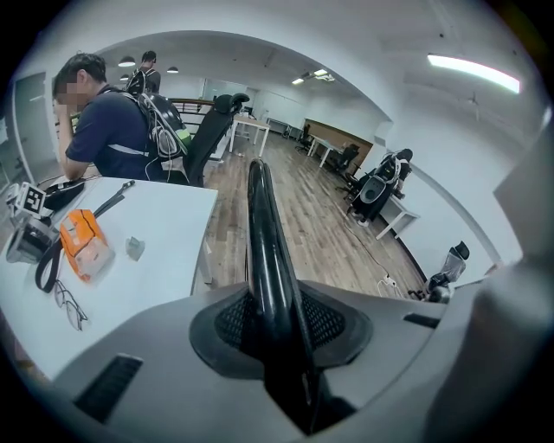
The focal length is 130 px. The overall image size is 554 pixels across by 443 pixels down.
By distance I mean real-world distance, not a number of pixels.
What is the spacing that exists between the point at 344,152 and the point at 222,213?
379.0cm

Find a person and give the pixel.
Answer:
[113, 130]

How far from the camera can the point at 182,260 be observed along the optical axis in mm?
229

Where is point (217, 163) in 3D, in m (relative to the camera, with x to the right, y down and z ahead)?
(-1.070, -0.965, 2.158)

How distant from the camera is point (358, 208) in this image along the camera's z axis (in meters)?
2.172

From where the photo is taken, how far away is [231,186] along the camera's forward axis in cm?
179.2

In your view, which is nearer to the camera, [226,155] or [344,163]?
[226,155]

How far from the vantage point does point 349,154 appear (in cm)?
331.7

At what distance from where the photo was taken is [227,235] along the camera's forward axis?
1.199 meters

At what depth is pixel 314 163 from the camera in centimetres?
427.1

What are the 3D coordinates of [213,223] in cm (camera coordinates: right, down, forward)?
(-63.7, 6.8, 123.5)

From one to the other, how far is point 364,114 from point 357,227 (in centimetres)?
366.9

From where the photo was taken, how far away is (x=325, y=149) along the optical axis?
4.754m

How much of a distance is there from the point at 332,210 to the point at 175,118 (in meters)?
2.372

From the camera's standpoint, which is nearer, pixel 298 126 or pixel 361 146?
pixel 361 146

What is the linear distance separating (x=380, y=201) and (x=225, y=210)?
7.606 ft

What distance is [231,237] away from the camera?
3.945ft

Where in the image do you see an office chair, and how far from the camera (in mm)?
(213, 133), 631 mm

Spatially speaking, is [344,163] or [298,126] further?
[298,126]
